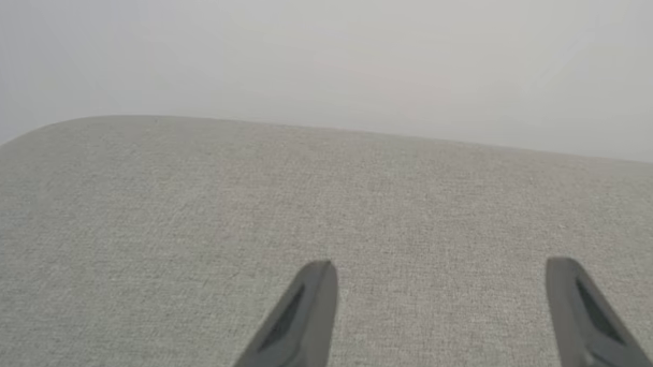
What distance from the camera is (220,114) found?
727 mm

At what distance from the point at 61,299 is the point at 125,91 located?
0.470 m

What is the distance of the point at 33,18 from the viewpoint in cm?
70.6

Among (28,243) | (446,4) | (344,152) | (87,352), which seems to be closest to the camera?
(87,352)

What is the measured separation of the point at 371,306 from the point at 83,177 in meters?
0.262

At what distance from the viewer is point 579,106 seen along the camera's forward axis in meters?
0.647

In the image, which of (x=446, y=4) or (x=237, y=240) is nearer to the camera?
(x=237, y=240)

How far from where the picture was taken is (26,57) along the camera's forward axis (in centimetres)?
73.0

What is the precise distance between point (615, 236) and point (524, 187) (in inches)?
3.47

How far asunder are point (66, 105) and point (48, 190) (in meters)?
0.369

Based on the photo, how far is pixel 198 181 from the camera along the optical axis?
0.421m

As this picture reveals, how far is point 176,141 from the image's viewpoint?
0.497 m

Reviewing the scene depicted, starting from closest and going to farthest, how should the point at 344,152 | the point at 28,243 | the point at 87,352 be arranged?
1. the point at 87,352
2. the point at 28,243
3. the point at 344,152

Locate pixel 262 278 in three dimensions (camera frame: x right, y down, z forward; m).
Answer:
(-0.035, 0.054, 0.315)

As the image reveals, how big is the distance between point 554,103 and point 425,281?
0.453 m

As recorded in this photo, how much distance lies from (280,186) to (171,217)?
77mm

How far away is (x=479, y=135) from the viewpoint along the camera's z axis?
2.249ft

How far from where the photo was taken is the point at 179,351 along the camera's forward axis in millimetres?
272

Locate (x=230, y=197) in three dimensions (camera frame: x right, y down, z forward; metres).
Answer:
(-0.065, 0.010, 0.397)

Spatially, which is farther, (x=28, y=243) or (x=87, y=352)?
(x=28, y=243)

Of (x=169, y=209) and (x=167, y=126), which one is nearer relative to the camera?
(x=169, y=209)

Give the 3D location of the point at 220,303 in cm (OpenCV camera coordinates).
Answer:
(-5.4, 6.3, 29.8)

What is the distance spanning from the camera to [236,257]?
0.333 m
